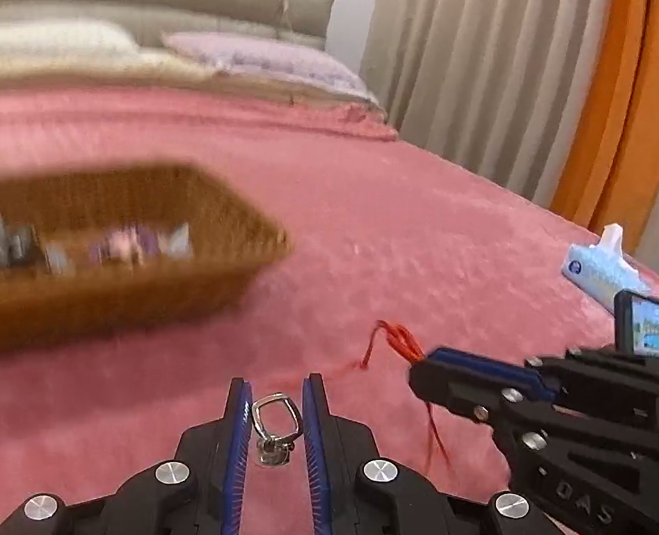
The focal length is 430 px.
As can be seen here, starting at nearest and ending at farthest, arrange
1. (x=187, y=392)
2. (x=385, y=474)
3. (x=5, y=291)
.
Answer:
(x=385, y=474) < (x=5, y=291) < (x=187, y=392)

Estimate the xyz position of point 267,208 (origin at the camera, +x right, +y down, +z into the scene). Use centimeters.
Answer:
(-7.3, -7.1, 50.3)

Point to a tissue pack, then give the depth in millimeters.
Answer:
[601, 268], 544 millimeters

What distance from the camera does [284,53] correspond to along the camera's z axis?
136.8 cm

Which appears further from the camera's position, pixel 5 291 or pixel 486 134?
pixel 486 134

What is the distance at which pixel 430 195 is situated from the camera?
0.802 m

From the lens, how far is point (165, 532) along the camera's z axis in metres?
0.061

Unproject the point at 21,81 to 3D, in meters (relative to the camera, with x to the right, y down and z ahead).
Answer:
(-0.756, -0.487, 0.800)

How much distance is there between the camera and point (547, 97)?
5.173 ft

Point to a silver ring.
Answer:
(275, 426)

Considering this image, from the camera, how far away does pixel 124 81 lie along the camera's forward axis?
3.240ft

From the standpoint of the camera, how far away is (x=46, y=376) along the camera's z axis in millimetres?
192

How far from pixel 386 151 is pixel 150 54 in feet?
2.457

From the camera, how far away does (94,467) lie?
158 millimetres

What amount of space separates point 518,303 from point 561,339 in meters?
0.067

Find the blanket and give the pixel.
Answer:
[71, 451]

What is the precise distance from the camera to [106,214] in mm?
341

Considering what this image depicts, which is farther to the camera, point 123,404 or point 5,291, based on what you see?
point 123,404

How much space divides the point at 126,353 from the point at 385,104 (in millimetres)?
2387

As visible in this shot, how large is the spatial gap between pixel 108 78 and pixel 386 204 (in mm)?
842

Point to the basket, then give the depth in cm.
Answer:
(56, 317), 20.4 cm
